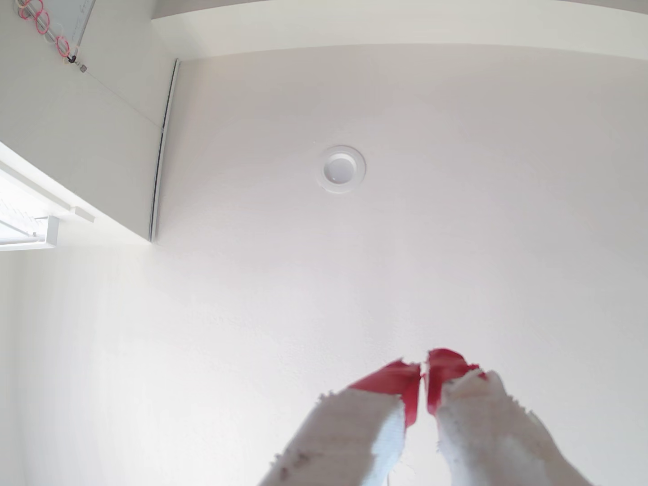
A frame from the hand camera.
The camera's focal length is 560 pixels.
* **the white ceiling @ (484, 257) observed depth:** 58.0 cm
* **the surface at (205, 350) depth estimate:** 61.5 cm
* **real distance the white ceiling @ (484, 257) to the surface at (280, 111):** 29.4 cm
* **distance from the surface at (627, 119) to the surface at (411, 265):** 33.1 cm
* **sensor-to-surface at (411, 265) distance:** 59.3 cm
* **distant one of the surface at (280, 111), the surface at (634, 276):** the surface at (280, 111)
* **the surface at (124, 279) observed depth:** 64.8 cm
